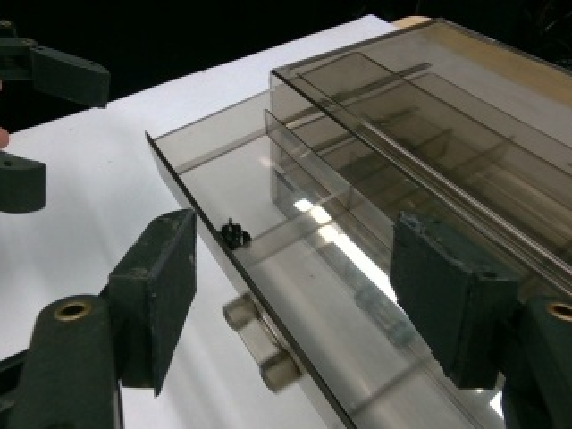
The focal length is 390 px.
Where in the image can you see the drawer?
[313,235]

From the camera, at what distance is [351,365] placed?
0.694ft

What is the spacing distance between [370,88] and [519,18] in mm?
1592

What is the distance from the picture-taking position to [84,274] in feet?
0.802

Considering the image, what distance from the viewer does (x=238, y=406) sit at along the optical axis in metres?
0.197

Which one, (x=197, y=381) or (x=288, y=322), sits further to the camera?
(x=288, y=322)

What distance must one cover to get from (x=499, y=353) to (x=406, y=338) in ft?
0.511

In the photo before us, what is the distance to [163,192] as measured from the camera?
0.294m

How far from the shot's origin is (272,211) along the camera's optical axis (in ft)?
0.924

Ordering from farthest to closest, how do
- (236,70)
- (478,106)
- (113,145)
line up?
(236,70)
(113,145)
(478,106)

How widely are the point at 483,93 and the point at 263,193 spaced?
16.1 cm

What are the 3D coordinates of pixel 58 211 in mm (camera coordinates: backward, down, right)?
(-278, -2, -170)

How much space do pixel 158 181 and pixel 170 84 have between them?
0.463ft

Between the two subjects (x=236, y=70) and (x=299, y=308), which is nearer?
(x=299, y=308)

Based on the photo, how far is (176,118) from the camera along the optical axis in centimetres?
35.3

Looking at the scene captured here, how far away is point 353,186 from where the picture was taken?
178mm

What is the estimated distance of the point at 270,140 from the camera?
0.739 feet

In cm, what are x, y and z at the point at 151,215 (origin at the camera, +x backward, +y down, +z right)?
(-27.7, 0.1, -9.8)
